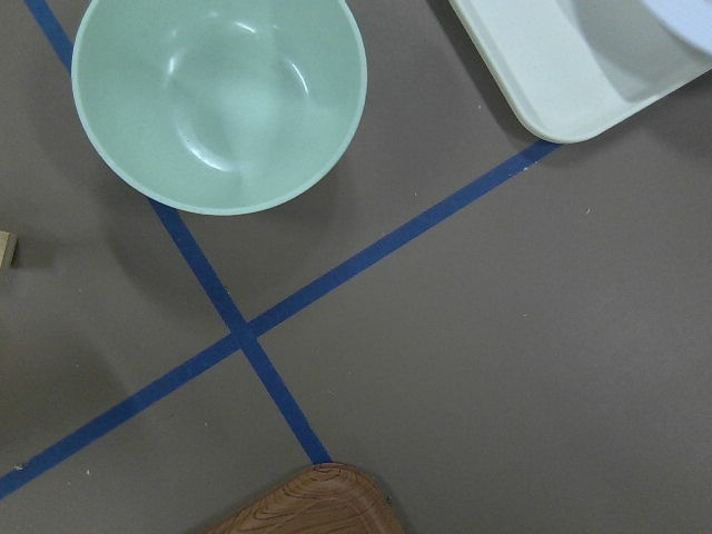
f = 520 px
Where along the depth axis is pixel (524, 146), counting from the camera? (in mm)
306 mm.

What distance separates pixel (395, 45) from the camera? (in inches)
11.9 in.

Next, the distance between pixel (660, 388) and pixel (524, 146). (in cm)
16.5 cm.

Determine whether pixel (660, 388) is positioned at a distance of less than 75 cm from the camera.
Yes.

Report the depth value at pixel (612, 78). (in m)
0.310 m.

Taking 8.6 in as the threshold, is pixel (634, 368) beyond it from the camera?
Yes.

